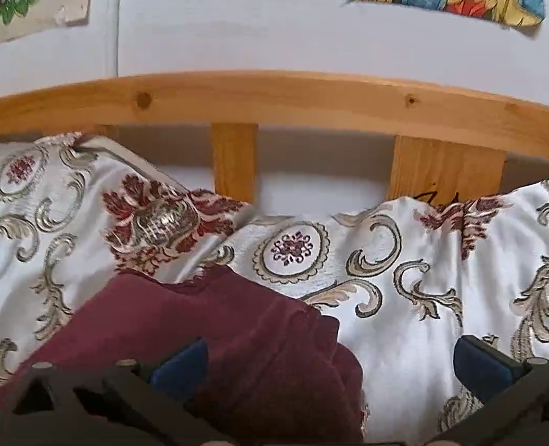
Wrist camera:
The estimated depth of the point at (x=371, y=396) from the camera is 19.6 cm.
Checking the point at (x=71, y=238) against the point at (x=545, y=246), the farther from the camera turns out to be the point at (x=71, y=238).
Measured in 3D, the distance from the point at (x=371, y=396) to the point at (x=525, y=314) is 12.0 cm.
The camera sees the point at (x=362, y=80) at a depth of 34.4 cm.
